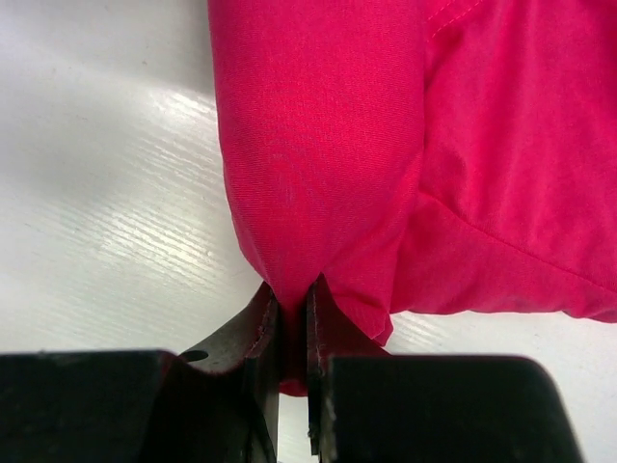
closest to lens, point [395, 54] or point [547, 246] = point [395, 54]
the thick roll seen at [318, 145] depth estimate = 0.140m
Euclidean distance point [408, 56] to the thick roll seen at [318, 145] = 0.053m
d_depth(point [221, 254], point [408, 56]) = 0.028m
point [330, 85] or point [21, 95] in front = point [330, 85]
depth of point [401, 199] = 0.160m
